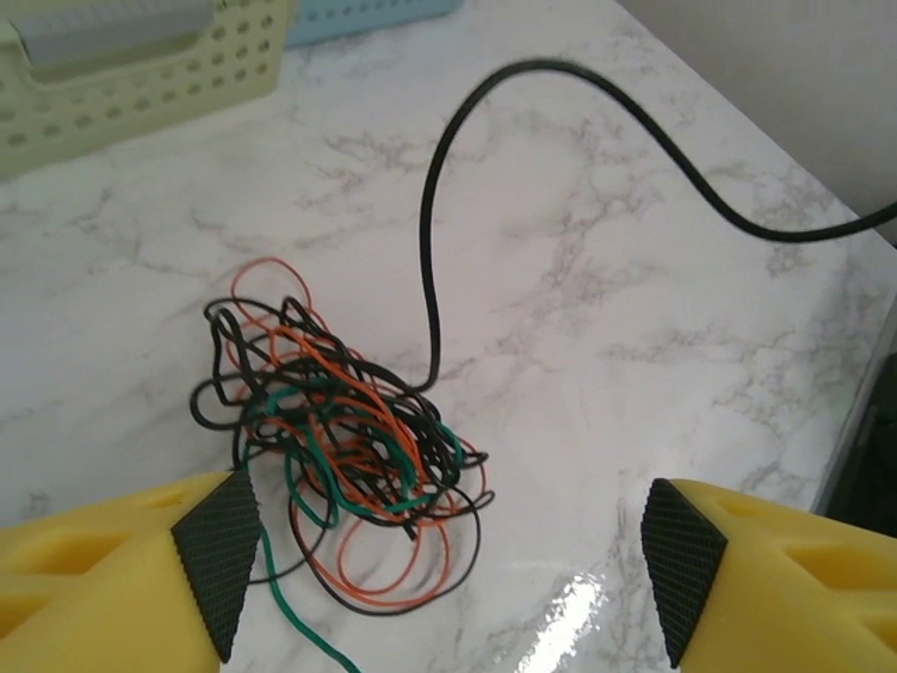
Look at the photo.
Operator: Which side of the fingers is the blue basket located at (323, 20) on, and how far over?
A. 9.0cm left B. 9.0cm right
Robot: A
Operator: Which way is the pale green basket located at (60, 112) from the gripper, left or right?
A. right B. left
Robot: B
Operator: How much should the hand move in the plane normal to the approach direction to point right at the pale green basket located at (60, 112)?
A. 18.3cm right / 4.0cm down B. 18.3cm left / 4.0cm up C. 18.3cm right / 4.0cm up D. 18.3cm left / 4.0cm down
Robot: B
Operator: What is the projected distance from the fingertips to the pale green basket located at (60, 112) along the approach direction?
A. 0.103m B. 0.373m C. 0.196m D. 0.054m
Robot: C
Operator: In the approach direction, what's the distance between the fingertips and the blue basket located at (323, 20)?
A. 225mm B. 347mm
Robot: B
